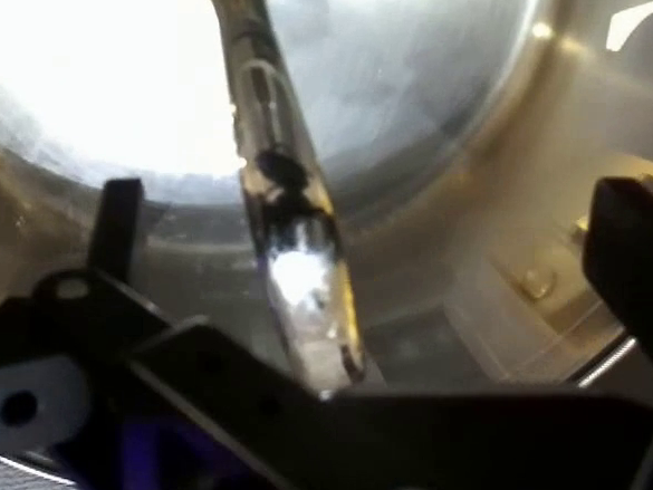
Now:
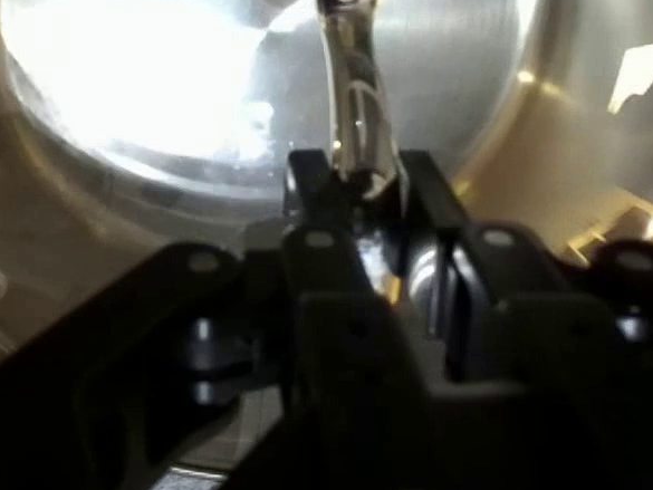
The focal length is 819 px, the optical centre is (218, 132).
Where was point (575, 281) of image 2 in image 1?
on the gripper
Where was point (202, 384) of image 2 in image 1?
on the gripper
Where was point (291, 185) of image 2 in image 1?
moved
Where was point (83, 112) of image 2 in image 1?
[40, 111]
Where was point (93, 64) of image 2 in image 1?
[45, 56]
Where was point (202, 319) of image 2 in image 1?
on the gripper
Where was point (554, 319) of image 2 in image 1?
on the gripper
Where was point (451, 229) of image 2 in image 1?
on the gripper
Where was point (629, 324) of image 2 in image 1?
on the gripper
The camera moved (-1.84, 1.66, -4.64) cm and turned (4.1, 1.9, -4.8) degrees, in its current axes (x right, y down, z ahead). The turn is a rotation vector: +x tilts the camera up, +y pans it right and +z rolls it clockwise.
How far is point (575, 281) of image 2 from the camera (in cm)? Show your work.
In image 1: it moves with the camera, so can't triangulate
Depth by eye ≈ 12.2 cm
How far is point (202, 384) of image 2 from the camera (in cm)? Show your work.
In image 1: it moves with the camera, so can't triangulate
Depth by eye ≈ 12.2 cm
